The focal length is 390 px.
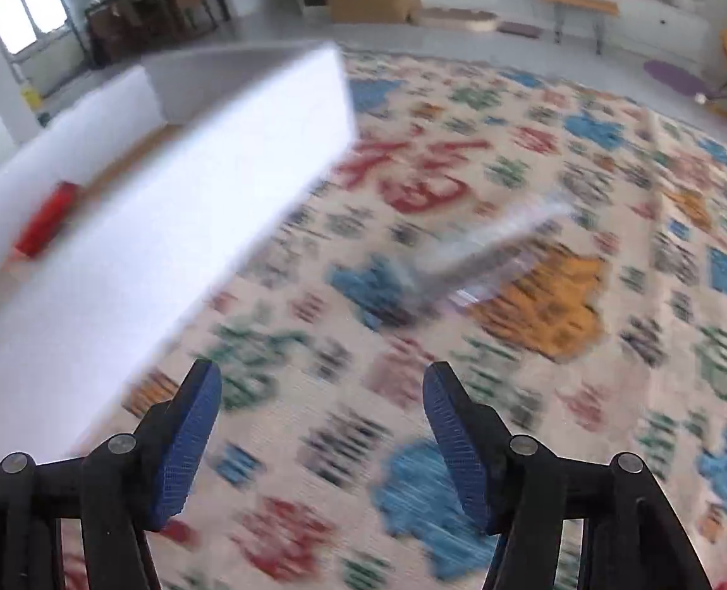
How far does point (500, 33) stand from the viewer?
1.923 meters

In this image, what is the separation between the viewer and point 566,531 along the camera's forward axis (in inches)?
5.32

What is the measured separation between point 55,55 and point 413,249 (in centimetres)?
518.7

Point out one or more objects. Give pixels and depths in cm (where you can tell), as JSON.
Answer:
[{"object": "patterned cloth", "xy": [576, 354], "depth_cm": 18.7}, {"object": "clear-wrapped snack", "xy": [488, 252]}, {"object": "box", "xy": [172, 240], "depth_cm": 21.3}]

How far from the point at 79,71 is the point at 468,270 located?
5.266 meters

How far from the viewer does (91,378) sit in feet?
0.634

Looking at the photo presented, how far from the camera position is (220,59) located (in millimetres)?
332

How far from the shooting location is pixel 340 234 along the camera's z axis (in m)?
0.263

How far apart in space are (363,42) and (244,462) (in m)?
2.479

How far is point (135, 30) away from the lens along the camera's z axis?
2.982m

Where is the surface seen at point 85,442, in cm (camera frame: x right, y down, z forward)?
(-16.8, 9.7, 18.4)

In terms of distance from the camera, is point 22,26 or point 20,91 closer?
point 20,91

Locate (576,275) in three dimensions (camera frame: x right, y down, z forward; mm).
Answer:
(133, -10, 217)

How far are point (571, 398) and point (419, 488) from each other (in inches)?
3.43

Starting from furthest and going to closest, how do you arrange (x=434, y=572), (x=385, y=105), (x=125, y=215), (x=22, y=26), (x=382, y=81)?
(x=22, y=26)
(x=382, y=81)
(x=385, y=105)
(x=125, y=215)
(x=434, y=572)

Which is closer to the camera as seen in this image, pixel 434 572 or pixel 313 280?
pixel 434 572

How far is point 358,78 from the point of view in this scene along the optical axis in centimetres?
42.9

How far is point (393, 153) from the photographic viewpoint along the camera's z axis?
31.5 cm
